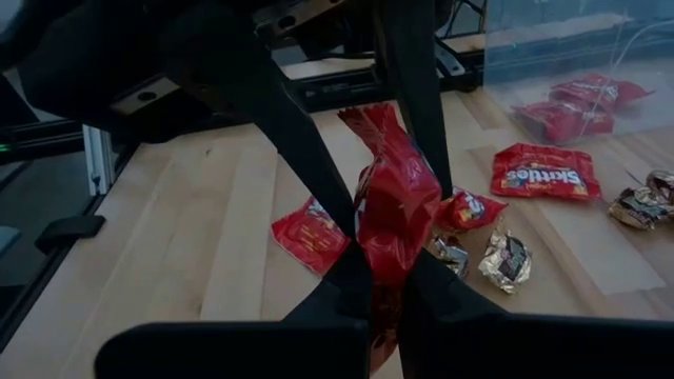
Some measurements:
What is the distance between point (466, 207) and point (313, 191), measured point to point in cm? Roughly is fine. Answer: 18
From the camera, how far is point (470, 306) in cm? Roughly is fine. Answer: 6
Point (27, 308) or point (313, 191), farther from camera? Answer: point (27, 308)
